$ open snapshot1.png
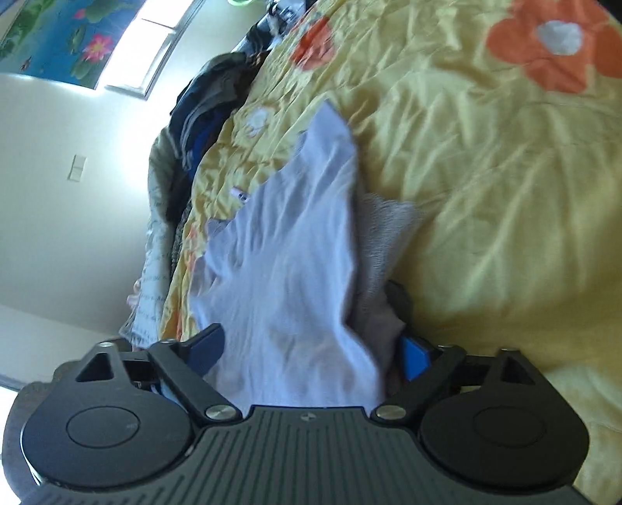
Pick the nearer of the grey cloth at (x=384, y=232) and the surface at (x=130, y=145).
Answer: the grey cloth at (x=384, y=232)
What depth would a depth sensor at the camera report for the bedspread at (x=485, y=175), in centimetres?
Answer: 10.9 centimeters
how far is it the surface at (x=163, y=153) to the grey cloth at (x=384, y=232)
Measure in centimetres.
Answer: 102.1 centimeters
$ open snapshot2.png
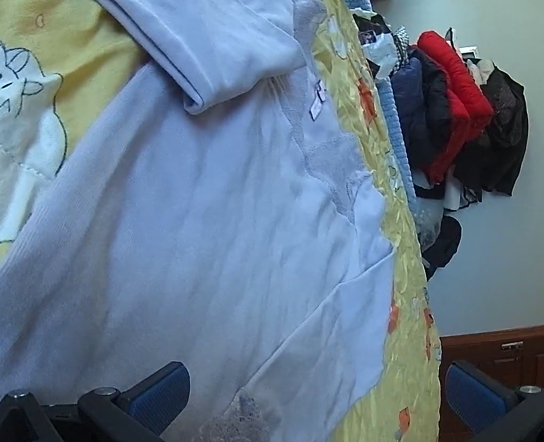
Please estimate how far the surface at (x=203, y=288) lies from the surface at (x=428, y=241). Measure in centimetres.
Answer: 178.6 centimeters
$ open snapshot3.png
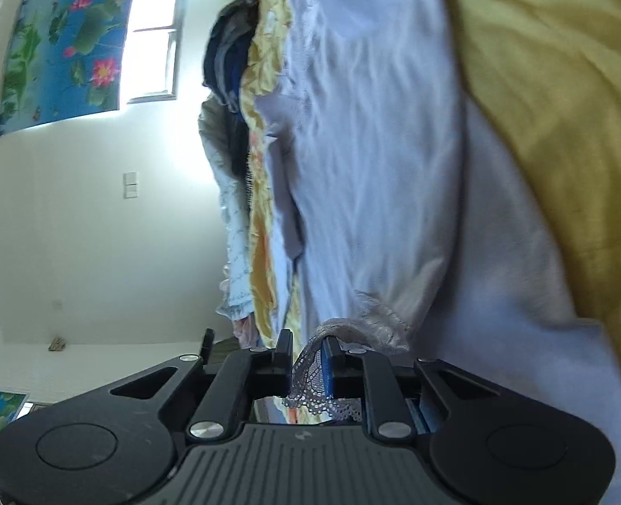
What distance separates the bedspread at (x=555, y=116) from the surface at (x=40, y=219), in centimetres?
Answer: 255.5 centimeters
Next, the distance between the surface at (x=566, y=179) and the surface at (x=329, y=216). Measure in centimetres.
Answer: 20.6 centimeters
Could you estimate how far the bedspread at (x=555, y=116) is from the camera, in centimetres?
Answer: 7.2 centimeters
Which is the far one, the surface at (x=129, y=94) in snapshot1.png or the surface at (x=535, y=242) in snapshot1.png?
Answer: the surface at (x=129, y=94) in snapshot1.png
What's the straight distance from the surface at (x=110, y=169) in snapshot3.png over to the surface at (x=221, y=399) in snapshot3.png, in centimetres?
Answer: 223.3 centimeters
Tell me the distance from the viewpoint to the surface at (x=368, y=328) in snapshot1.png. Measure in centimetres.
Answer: 12.3 centimeters
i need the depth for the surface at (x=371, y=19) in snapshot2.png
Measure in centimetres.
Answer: 78.0 centimeters
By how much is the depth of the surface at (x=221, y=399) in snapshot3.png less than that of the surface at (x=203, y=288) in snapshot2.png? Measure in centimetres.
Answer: 12.1 centimeters
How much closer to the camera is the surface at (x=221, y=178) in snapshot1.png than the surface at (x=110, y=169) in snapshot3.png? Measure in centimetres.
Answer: 135.1 centimeters
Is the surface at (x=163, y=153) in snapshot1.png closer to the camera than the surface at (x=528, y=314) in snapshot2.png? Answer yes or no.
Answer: yes
